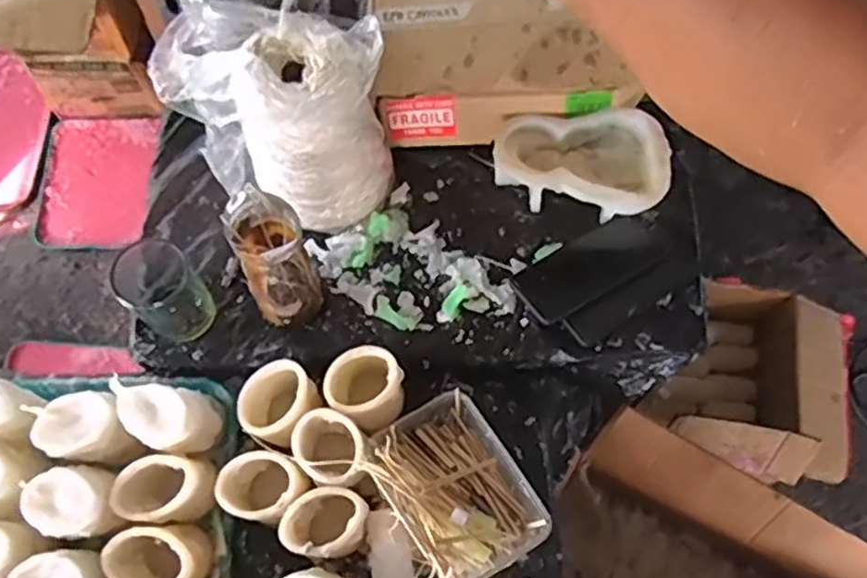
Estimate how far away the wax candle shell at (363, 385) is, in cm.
70.8
